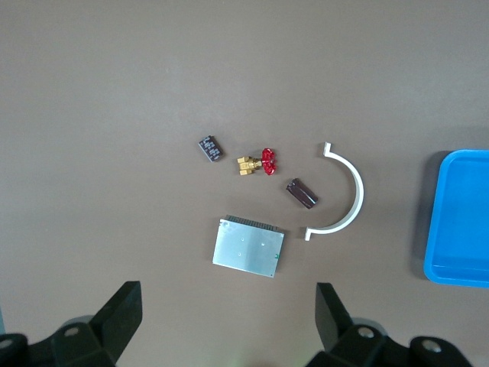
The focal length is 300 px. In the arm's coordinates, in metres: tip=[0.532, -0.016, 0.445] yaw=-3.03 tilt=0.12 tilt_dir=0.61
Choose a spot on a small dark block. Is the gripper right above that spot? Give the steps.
Small dark block: at (296, 187)
Spot straight below the gripper: (265, 184)
Offset right in the image ≈ 0.060 m
Offset up in the image ≈ -0.003 m
Image right, in the arm's axes = (cos(yaw), sin(yaw)) = (cos(-3.03), sin(-3.03)) = (-0.994, -0.111)
Image up, in the arm's axes = (-sin(yaw), cos(yaw)) = (0.111, -0.994)
Move = offset right * image right + offset up * image up = 0.060 * (-0.994, -0.111) + (-0.003) * (0.111, -0.994) = (-0.060, -0.004) m
Goal = tip + move = (0.532, -0.016) + (-0.060, -0.004) = (0.472, -0.020) m
Distance to move = sqrt((-0.060)^2 + (-0.004)^2) = 0.060 m
Lined up (within 0.02 m)? 0.060 >= 0.02, so no
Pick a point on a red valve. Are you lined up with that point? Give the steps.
Red valve: at (267, 154)
Spot straight below the gripper: (265, 184)
Offset right in the image ≈ 0.006 m
Offset up in the image ≈ 0.063 m
Image right, in the arm's axes = (cos(yaw), sin(yaw)) = (cos(-3.03), sin(-3.03)) = (-0.994, -0.111)
Image up, in the arm's axes = (-sin(yaw), cos(yaw)) = (0.111, -0.994)
Move = offset right * image right + offset up * image up = 0.006 * (-0.994, -0.111) + 0.063 * (0.111, -0.994) = (0.001, -0.063) m
Goal = tip + move = (0.532, -0.016) + (0.001, -0.063) = (0.533, -0.079) m
Distance to move = sqrt(0.001^2 + (-0.063)^2) = 0.063 m
Lined up (within 0.02 m)? 0.063 >= 0.02, so no
